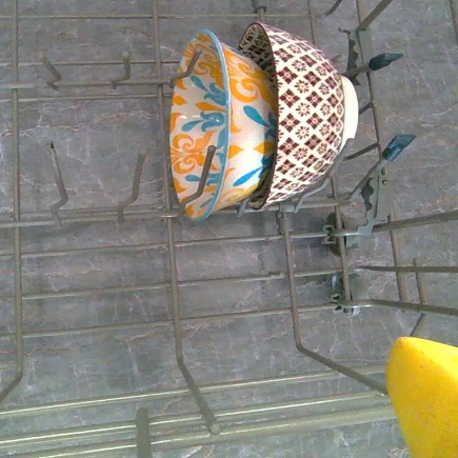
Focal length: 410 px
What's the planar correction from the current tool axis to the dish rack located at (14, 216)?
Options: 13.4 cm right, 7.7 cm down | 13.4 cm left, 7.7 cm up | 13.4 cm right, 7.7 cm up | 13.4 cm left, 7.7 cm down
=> 13.4 cm left, 7.7 cm down
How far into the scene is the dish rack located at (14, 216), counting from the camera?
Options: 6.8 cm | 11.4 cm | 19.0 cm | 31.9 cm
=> 31.9 cm
